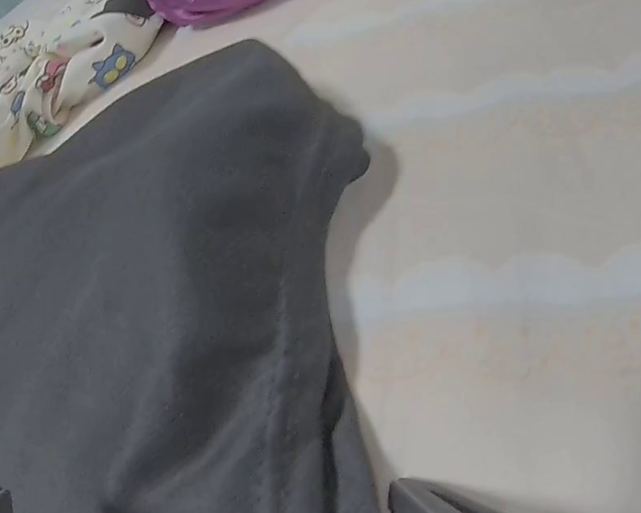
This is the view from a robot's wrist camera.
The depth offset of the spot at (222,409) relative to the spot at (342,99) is -0.079 meters.
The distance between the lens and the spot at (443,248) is 0.129 meters.
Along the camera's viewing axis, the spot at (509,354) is 0.107 meters out.
